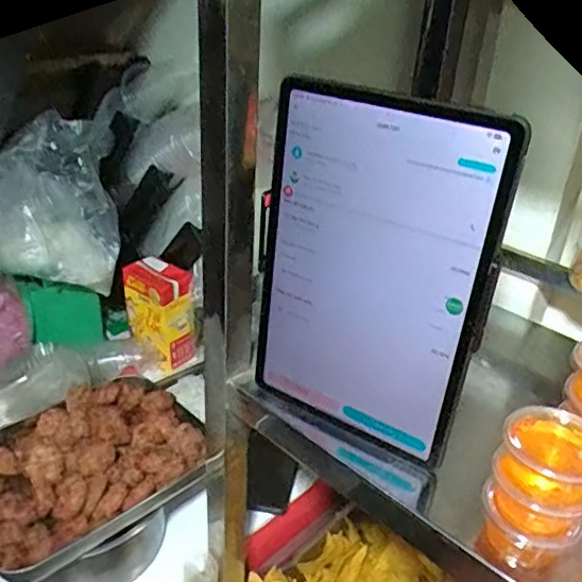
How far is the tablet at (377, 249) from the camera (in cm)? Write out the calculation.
Opposite edges: (415, 98), (352, 433)
Actual size ≈ 23.7 cm
Size in pixels = √((415 − 352)² + (433 − 98)²) = 341 px
Focal length ≈ 610 px
Distance = focal length × actual size ÷ size in pixels = 610 × 23.7 ÷ 341 = 42.4 cm
